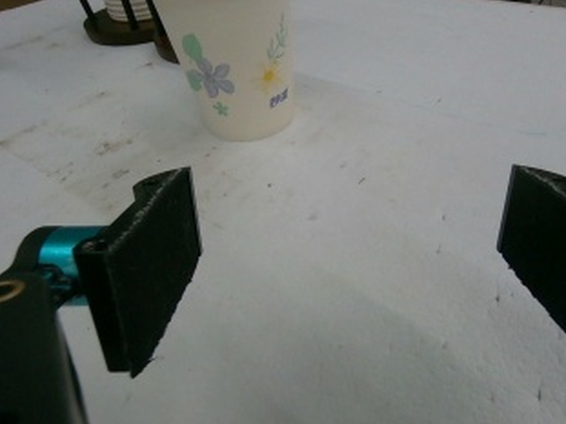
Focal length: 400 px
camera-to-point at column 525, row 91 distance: 23cm
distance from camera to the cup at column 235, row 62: 19cm
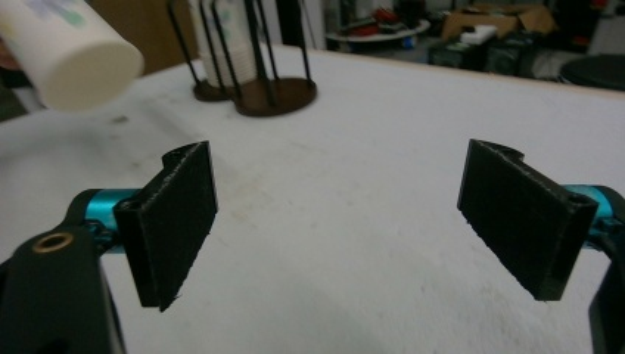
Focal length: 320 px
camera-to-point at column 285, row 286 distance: 18cm
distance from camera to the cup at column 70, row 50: 19cm
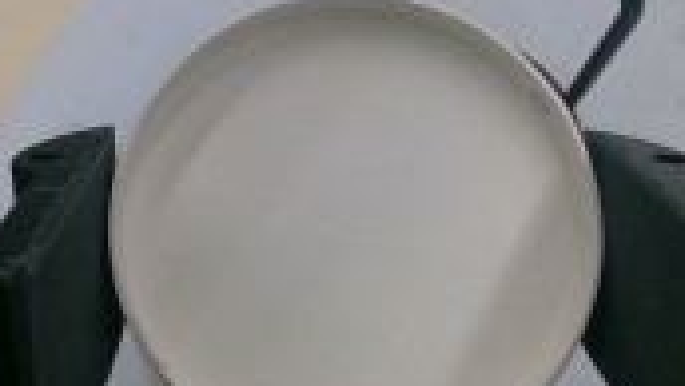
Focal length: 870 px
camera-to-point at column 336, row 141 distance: 9cm
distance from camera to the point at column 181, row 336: 9cm
